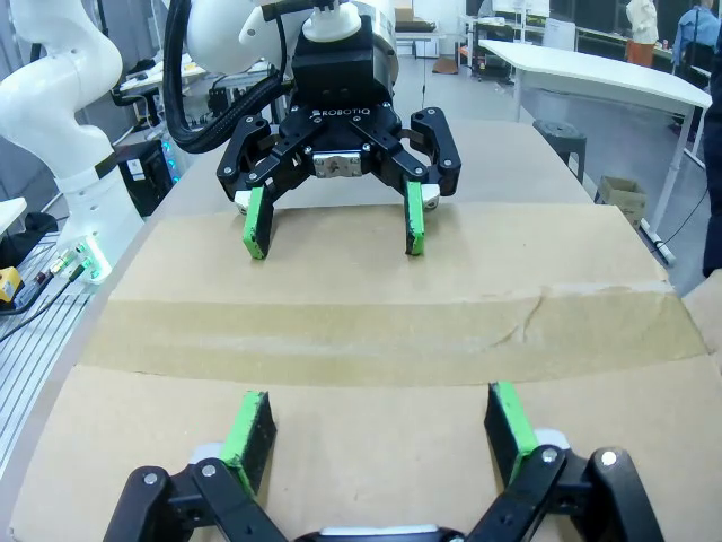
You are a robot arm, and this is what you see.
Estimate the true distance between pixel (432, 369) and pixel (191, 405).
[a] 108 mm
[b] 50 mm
a
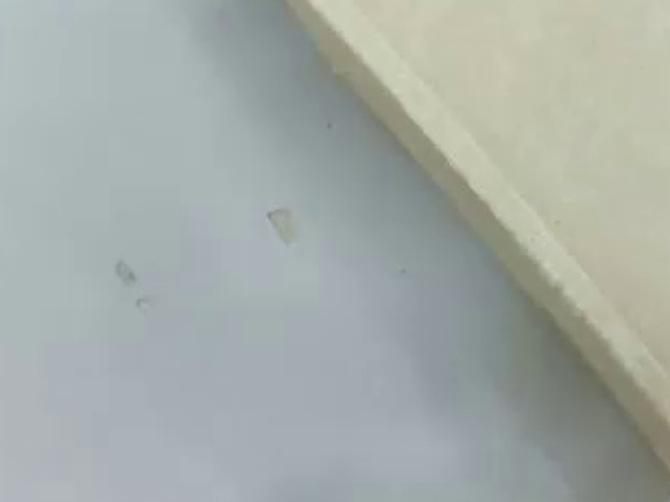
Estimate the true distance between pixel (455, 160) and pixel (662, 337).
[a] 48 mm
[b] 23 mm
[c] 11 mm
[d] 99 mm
a
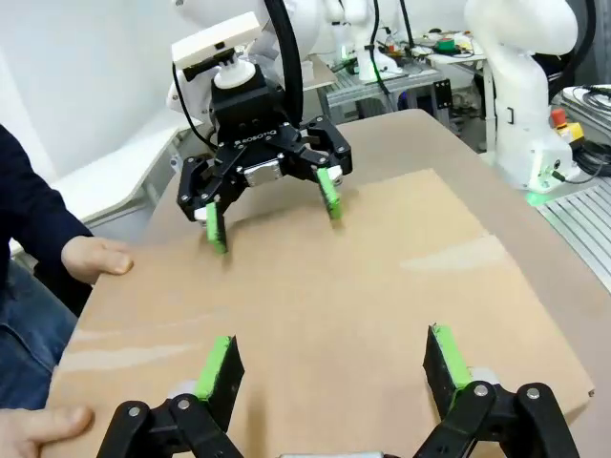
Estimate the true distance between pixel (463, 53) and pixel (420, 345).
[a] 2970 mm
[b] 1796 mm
b
